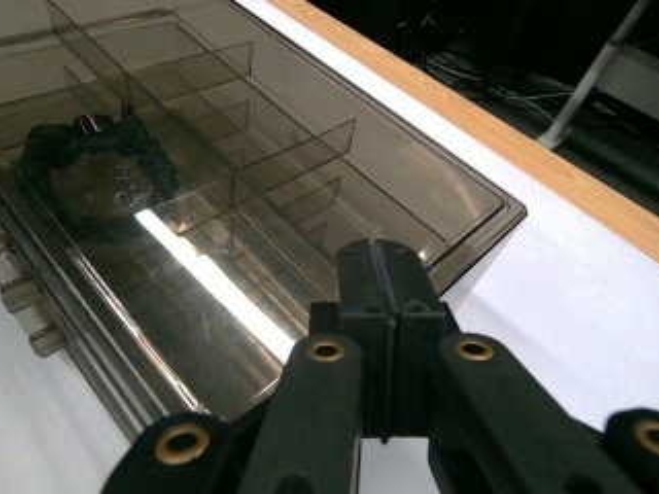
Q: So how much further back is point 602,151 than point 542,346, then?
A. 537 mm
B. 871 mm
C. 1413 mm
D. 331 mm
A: C. 1413 mm
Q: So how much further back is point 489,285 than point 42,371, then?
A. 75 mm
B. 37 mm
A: A. 75 mm
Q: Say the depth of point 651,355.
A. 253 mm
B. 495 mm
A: A. 253 mm
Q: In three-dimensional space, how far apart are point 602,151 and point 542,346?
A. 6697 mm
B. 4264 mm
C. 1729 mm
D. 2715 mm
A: C. 1729 mm
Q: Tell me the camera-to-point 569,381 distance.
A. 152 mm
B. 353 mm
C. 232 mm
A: C. 232 mm
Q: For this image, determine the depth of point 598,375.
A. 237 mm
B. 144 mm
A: A. 237 mm
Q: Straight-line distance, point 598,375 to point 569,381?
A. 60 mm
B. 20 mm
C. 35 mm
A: B. 20 mm
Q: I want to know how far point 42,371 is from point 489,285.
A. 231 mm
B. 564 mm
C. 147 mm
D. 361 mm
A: A. 231 mm
